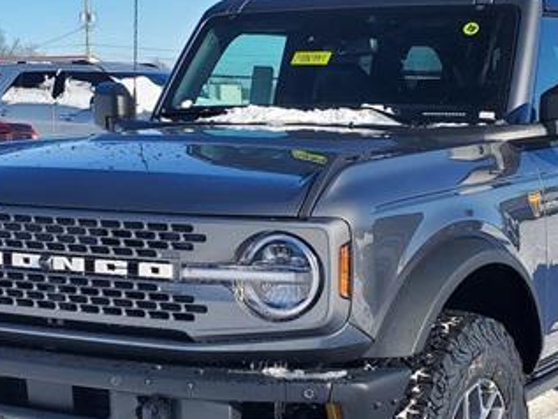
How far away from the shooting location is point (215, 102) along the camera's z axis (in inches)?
197

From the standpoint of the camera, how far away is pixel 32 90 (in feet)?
48.0

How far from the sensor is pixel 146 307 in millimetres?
3203

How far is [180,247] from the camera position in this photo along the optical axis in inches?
124

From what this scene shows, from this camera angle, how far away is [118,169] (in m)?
3.41

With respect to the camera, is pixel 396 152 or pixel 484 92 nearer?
pixel 396 152

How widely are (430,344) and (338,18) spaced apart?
1868 mm

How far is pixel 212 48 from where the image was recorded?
17.2ft

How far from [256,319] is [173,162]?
64 cm

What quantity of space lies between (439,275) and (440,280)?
2cm

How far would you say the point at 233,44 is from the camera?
5149 mm

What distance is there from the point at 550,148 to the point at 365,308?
4.87 feet

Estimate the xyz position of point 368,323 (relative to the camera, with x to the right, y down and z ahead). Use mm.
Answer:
(243, 307, 3136)

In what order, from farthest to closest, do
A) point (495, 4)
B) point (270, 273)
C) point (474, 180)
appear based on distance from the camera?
point (495, 4) > point (474, 180) > point (270, 273)

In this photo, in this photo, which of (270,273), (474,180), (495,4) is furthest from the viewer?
(495,4)

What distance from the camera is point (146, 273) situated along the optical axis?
3.18 m

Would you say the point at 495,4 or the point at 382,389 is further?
the point at 495,4

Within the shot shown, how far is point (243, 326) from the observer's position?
10.2 feet

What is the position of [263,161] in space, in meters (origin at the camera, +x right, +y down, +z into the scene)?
(-0.05, -0.14, 3.45)

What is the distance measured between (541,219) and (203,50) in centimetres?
188

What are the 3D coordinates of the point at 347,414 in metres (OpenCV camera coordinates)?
(0.18, 0.54, 3.06)

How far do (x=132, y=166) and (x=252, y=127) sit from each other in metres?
1.04

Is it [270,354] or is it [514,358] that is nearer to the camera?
[270,354]
